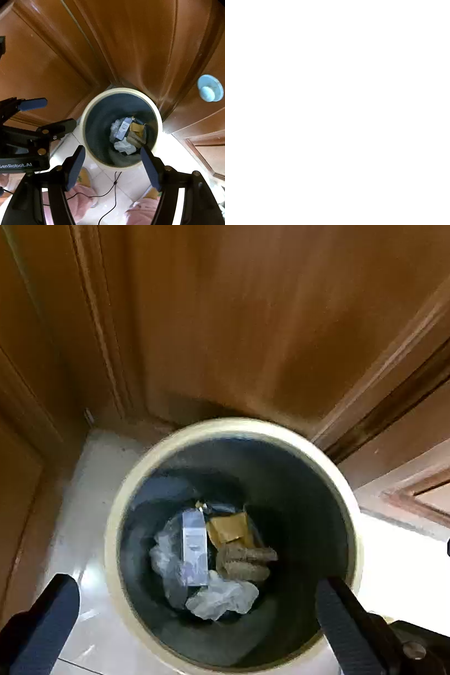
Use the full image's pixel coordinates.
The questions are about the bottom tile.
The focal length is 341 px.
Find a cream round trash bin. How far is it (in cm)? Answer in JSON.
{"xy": [124, 496], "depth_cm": 26.1}
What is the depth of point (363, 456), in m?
0.32
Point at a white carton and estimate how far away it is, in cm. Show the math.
Pixel: (193, 543)
Edges: (195, 509), (195, 586)
Span in pixels = 586 - 509 = 77 px
Real span ≈ 11.1 cm
Distance = focal length * real span / span in pixels = 341 * 11.1 / 77 = 49.2 cm
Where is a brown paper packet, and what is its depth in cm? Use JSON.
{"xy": [227, 529], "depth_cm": 48.9}
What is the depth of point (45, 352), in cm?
29.5
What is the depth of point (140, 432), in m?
0.47
